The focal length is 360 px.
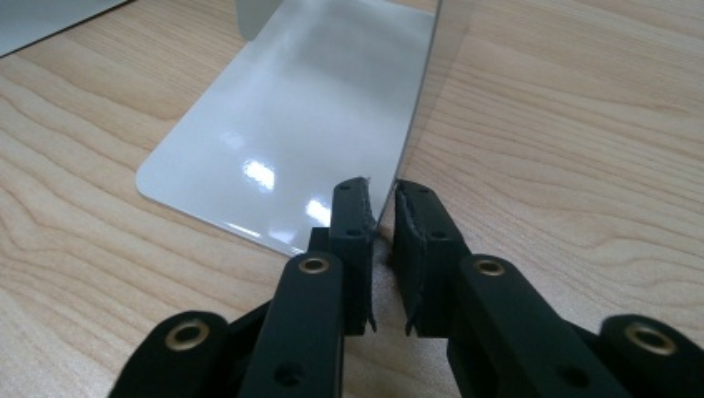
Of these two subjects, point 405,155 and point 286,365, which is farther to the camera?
point 405,155

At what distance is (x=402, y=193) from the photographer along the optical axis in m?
0.095

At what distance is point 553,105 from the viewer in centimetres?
14.4

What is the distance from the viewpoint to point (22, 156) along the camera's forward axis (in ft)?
0.429

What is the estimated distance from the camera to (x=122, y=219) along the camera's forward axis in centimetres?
11.8

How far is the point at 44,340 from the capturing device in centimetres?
9.9

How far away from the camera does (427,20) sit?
0.170 metres

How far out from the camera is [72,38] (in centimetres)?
16.5

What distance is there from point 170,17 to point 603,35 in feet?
0.674

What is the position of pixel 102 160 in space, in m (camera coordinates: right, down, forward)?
(-0.090, -0.014, 0.130)

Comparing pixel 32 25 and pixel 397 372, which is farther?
pixel 32 25

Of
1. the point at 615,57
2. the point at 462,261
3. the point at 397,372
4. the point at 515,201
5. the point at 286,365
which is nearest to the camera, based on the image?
the point at 286,365

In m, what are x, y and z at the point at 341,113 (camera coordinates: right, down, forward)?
(-0.004, -0.033, 0.140)

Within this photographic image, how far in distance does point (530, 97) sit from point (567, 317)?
8.8 cm

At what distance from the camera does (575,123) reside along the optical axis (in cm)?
13.9

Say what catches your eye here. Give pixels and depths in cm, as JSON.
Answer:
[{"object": "tabletop", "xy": [581, 125], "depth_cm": 13.9}]

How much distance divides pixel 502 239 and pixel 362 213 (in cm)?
5.6

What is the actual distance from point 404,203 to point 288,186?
0.048m
